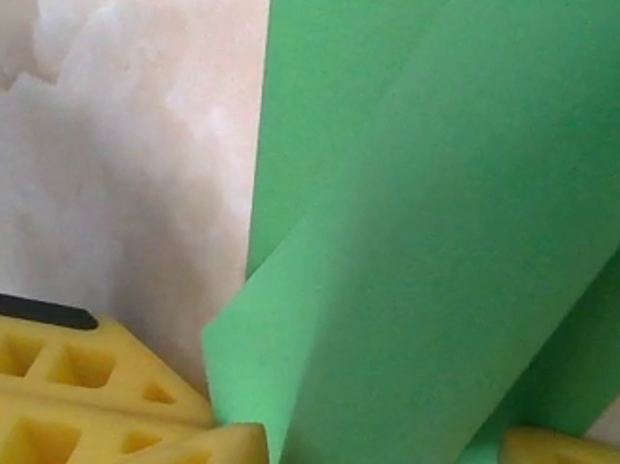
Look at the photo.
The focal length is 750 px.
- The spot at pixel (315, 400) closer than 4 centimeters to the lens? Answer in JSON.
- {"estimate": false}
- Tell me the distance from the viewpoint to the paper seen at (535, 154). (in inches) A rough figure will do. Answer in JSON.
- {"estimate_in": 3}
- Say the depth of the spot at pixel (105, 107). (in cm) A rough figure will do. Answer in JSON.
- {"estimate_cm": 15}
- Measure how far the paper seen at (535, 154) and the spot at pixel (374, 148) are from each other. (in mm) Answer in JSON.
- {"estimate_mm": 20}
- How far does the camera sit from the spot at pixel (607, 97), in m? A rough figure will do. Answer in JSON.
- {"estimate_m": 0.06}
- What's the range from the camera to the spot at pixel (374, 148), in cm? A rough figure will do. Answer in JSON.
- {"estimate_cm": 8}
